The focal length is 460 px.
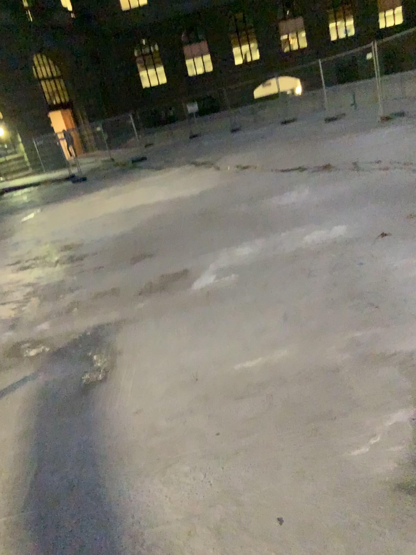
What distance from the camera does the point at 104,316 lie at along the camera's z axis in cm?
405

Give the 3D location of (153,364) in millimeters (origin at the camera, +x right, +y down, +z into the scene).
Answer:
(-347, 607, 3020)

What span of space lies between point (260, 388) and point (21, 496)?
1271 mm

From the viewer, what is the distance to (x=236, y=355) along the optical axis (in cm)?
288

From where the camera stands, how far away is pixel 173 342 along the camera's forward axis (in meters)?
3.26

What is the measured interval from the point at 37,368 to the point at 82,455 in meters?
1.24

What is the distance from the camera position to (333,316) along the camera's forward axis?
3025 millimetres

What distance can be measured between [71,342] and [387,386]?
7.94 ft

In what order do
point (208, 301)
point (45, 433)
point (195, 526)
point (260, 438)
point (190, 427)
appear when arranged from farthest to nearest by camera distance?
point (208, 301)
point (45, 433)
point (190, 427)
point (260, 438)
point (195, 526)

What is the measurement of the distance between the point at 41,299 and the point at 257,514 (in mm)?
3798

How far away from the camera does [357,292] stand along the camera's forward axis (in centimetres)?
328

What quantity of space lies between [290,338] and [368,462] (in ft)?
3.62

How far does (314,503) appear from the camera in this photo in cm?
176

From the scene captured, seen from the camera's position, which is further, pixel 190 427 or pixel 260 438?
pixel 190 427

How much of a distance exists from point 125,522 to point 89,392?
1.11 m

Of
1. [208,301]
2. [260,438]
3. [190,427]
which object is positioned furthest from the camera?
[208,301]

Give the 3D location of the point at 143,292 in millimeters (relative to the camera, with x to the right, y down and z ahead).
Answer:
(-613, 203, 4422)

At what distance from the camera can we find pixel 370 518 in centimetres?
165

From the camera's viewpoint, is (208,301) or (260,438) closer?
(260,438)

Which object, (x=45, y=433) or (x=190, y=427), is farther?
(x=45, y=433)

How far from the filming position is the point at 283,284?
382cm

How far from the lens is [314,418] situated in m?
2.17

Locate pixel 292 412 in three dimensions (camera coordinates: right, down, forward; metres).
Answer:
(0.42, 0.68, 2.25)
